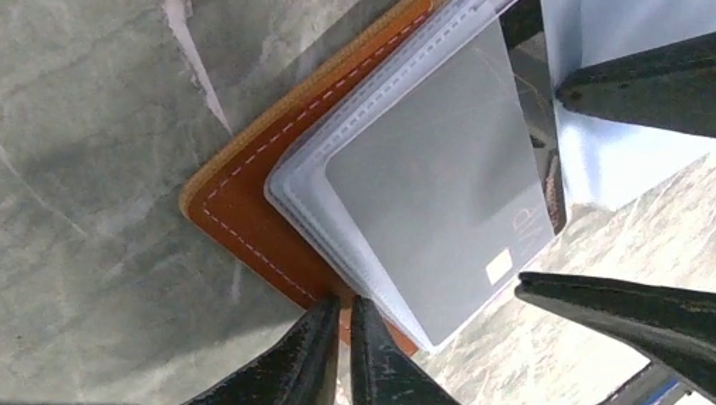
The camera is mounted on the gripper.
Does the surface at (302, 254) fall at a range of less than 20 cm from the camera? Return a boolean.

true

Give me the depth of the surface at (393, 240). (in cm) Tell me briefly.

Relative to the camera, the surface at (393, 240) sits at a depth of 13.5 cm.

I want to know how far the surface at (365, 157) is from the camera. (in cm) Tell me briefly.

The surface at (365, 157) lies at roughly 11.7 cm from the camera.

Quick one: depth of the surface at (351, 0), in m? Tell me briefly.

The distance between the lens and the surface at (351, 0) is 0.109 m.

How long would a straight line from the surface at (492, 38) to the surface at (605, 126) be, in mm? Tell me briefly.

The estimated distance from the surface at (605, 126) to the surface at (492, 38) is 61 mm.

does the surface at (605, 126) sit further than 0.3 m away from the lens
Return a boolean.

false

